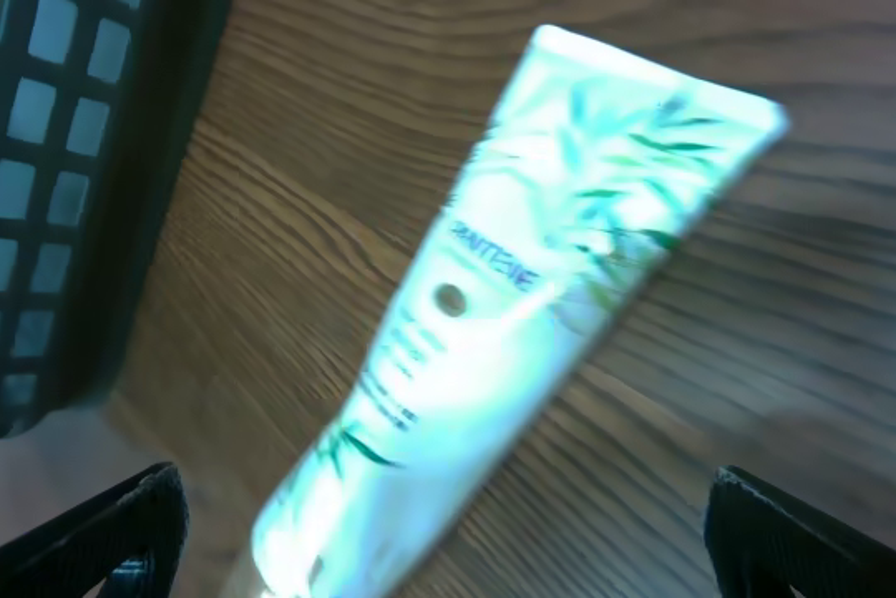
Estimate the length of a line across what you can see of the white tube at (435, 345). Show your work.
True size ~ 18.9 cm
Edges: (255, 559), (667, 71)
Size in the image = sqrt((667 - 255)**2 + (559 - 71)**2) = 639 px
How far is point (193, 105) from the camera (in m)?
0.291
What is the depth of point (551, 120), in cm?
15.5
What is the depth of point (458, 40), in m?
0.197
